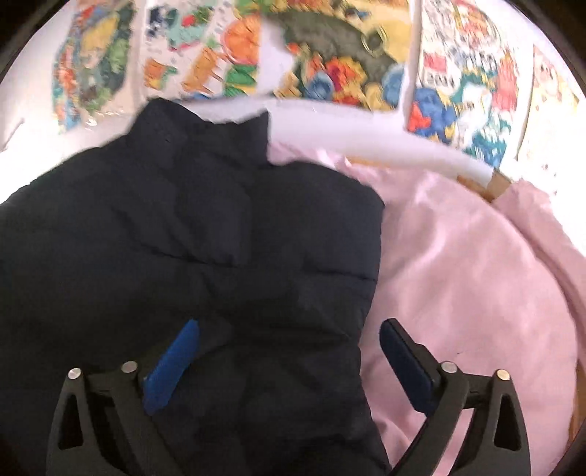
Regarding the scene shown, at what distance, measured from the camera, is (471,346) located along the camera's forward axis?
0.114 m

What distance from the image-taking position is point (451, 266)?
16.3 cm

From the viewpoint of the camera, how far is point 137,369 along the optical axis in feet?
0.198

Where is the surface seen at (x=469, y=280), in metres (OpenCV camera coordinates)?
(0.155, 0.022, 0.147)

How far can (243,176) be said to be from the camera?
23.2cm

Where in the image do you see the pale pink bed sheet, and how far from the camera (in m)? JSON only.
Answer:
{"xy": [476, 275], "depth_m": 0.147}

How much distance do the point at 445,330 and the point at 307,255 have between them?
0.401 ft

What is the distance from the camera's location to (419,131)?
0.312m

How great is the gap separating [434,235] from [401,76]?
290mm

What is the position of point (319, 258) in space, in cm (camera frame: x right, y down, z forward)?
(2.2, 0.3, 16.2)

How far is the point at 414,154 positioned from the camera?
0.344 m

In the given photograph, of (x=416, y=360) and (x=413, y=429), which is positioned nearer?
(x=416, y=360)

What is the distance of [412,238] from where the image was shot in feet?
0.653

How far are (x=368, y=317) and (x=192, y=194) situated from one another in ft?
0.640

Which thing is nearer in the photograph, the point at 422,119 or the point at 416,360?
the point at 416,360

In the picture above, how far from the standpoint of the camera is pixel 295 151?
1.090ft

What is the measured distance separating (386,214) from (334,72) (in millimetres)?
262

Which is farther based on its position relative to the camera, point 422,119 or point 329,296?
point 422,119
